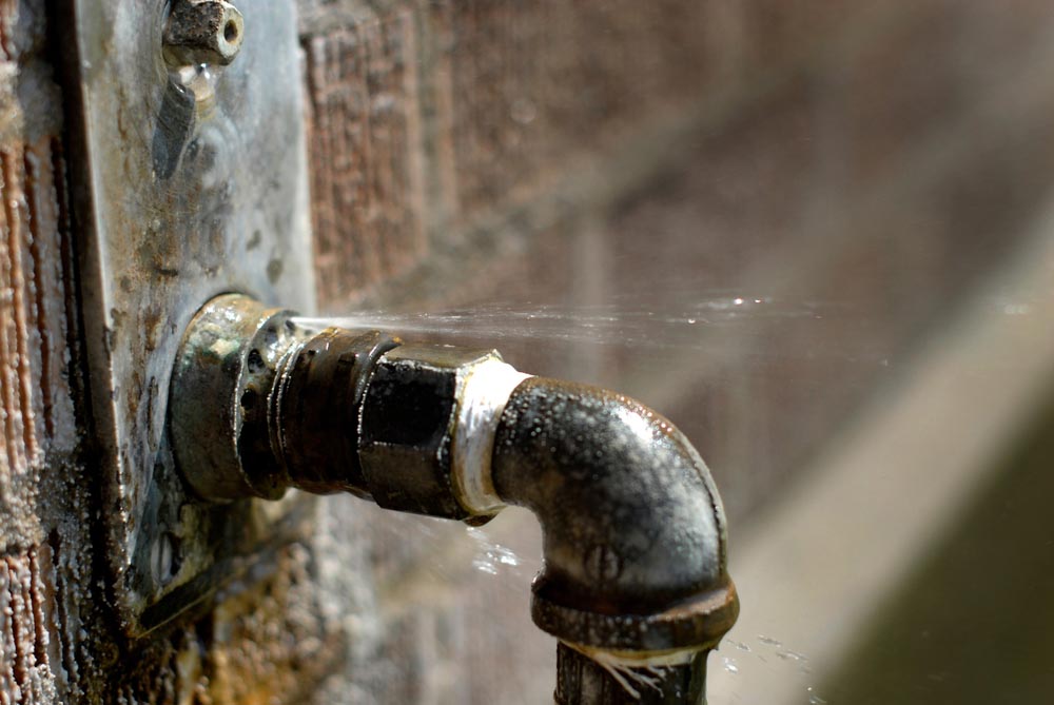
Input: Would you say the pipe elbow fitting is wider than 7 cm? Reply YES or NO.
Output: NO
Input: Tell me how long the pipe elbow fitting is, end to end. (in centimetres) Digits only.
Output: 4.8
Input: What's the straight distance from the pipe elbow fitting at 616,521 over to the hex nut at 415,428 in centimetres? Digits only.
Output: 3.7
